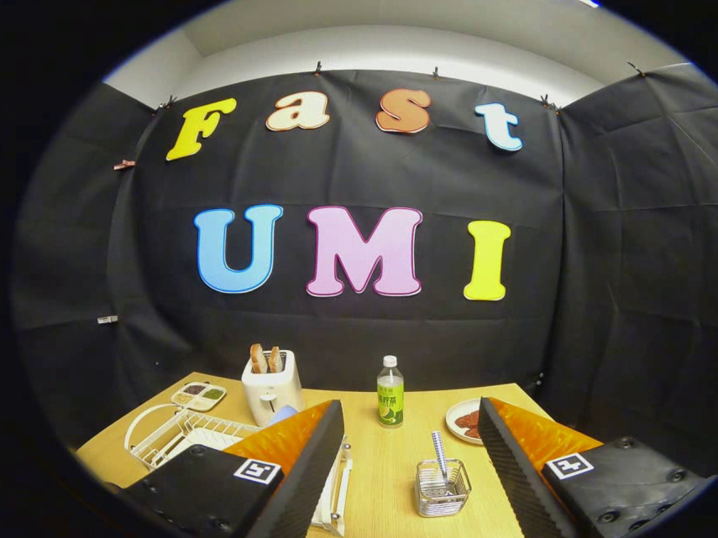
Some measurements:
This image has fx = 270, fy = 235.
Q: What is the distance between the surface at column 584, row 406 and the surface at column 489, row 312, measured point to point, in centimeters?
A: 56.3 centimeters
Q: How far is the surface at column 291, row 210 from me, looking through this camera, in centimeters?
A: 83.7 centimeters
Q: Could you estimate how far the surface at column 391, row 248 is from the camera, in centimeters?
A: 83.1 centimeters
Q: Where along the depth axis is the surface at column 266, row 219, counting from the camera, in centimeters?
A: 83.6 centimeters
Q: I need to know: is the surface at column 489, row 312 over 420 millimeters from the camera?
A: Yes
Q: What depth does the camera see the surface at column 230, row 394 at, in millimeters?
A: 692 millimeters
